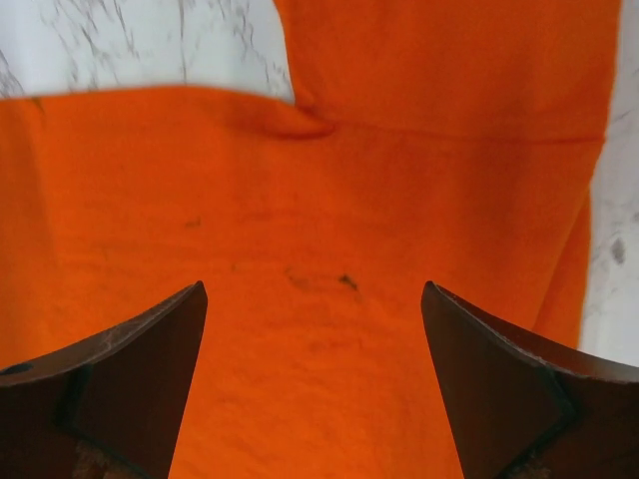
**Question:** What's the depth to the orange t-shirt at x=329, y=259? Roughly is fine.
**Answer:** 23 cm

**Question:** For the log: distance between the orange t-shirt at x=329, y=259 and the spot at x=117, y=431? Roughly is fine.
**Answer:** 16 cm

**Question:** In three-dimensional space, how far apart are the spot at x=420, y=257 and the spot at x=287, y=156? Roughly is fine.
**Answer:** 10 cm

